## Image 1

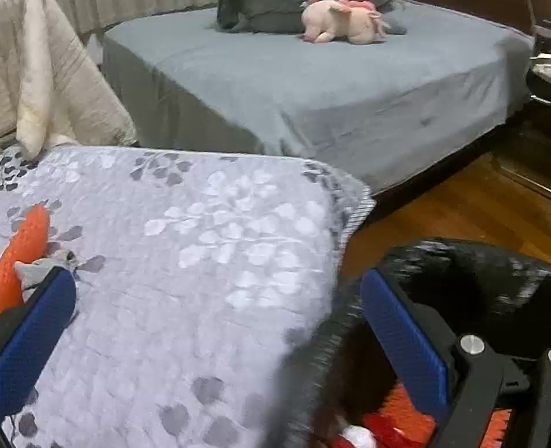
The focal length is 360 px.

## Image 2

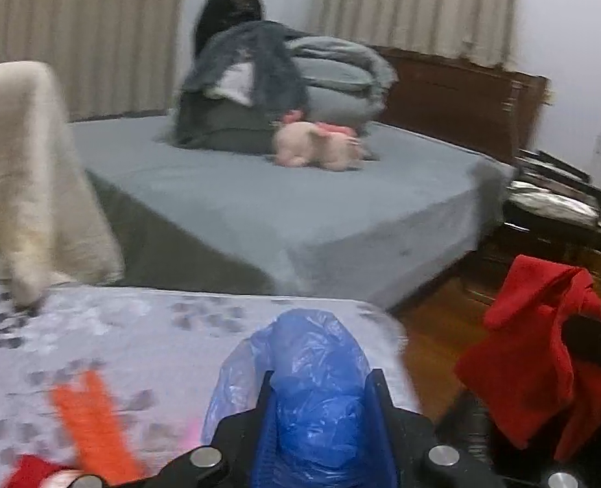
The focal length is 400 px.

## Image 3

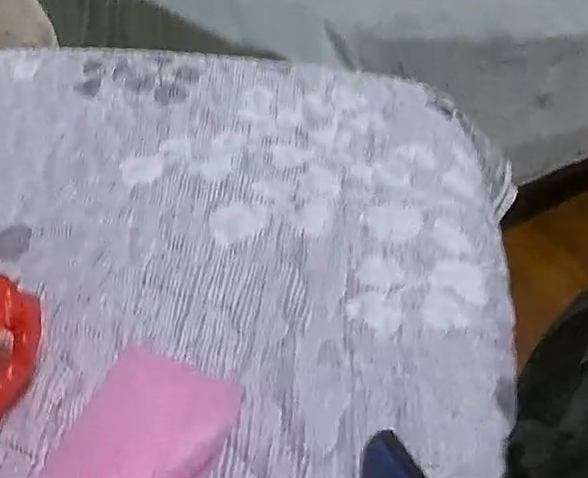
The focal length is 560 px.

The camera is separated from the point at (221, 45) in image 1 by 113.0 cm.
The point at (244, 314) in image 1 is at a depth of 27.9 cm.
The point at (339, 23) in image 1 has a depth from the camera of 106.4 cm.
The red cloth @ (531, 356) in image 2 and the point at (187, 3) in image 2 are 303.7 cm apart.
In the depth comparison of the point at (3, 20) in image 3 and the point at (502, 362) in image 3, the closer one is the point at (502, 362) in image 3.
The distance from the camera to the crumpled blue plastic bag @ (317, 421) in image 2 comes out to 10.3 cm.
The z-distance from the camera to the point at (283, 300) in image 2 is 49.8 cm.
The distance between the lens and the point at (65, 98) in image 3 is 31.9 cm.
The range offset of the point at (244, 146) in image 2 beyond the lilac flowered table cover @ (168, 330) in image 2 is 106.4 cm.
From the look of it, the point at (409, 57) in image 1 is 97.4 cm from the camera.
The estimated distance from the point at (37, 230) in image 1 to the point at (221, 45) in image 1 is 105.9 cm.
